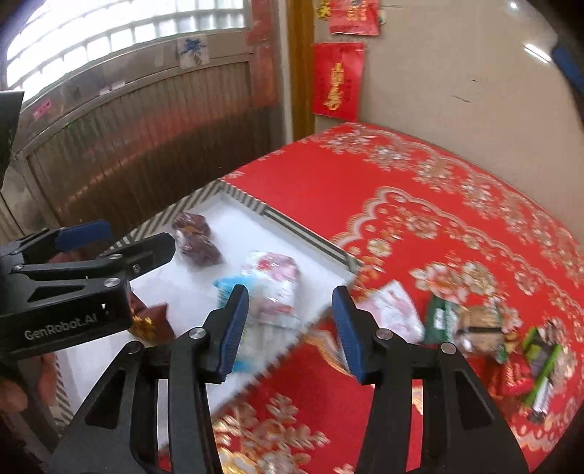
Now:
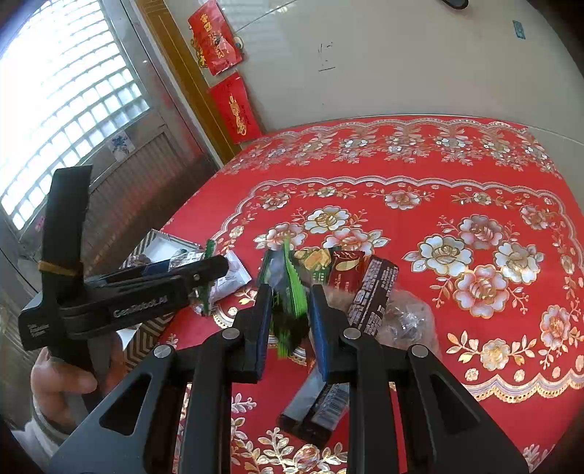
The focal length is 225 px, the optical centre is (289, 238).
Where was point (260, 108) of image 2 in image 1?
[367, 92]
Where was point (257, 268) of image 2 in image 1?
[423, 317]
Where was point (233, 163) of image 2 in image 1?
[328, 137]
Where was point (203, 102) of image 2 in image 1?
[303, 52]
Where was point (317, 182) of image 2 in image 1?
[457, 223]
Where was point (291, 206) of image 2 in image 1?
[442, 242]
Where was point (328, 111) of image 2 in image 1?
[439, 136]
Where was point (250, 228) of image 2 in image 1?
[400, 251]
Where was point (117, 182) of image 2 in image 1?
[168, 92]
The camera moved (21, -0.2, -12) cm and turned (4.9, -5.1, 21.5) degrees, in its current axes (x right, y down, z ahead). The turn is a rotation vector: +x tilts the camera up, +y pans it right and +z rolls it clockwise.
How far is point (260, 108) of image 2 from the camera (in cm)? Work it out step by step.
In image 1: (367, 92)
Lens distortion: too large to triangulate
Depth ≈ 67.1 cm
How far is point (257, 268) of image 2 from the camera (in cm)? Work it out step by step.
In image 1: (423, 317)
Lens distortion: too large to triangulate
Depth ≈ 28.2 cm
